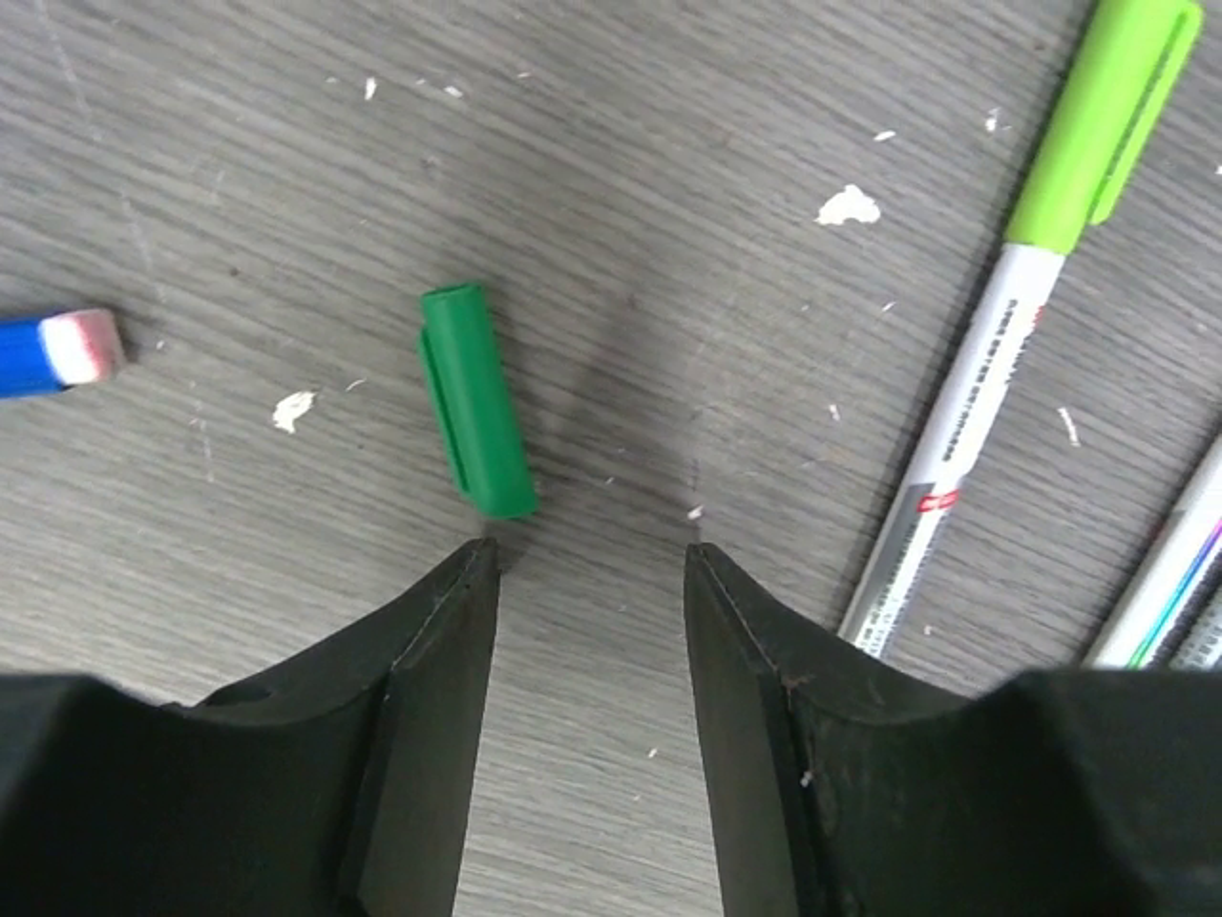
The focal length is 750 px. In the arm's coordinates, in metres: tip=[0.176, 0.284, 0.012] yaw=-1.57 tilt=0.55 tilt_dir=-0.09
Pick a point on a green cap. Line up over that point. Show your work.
Green cap: at (1138, 39)
Spot straight below the gripper: (589, 550)
Offset right in the image ≈ 0.085 m
Offset up in the image ≈ 0.090 m
Image right, in the arm's axes = (cos(yaw), sin(yaw)) = (cos(-1.57), sin(-1.57)) = (0.001, -1.000)
Image up, in the arm's axes = (-sin(yaw), cos(yaw)) = (1.000, 0.001)
Move = offset right × image right + offset up × image up = 0.085 × (0.001, -1.000) + 0.090 × (1.000, 0.001) = (0.090, -0.085) m
New position = tip + move = (0.176, 0.284) + (0.090, -0.085) = (0.266, 0.199) m
Length of the move = √(0.090² + (-0.085)²) = 0.124 m
Already lined up (within 0.02 m)? 0.124 ≥ 0.02, so no
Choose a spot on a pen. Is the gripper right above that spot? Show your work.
Pen: at (1173, 572)
Spot straight below the gripper: (589, 550)
Offset right in the image ≈ 0.120 m
Offset up in the image ≈ -0.005 m
Image right, in the arm's axes = (cos(yaw), sin(yaw)) = (cos(-1.57), sin(-1.57)) = (0.001, -1.000)
Image up, in the arm's axes = (-sin(yaw), cos(yaw)) = (1.000, 0.001)
Move = offset right × image right + offset up × image up = 0.120 × (0.001, -1.000) + (-0.005) × (1.000, 0.001) = (-0.005, -0.120) m
New position = tip + move = (0.176, 0.284) + (-0.005, -0.120) = (0.171, 0.164) m
Length of the move = √((-0.005)² + (-0.120)²) = 0.120 m
Lined up (within 0.02 m)? 0.120 ≥ 0.02, so no
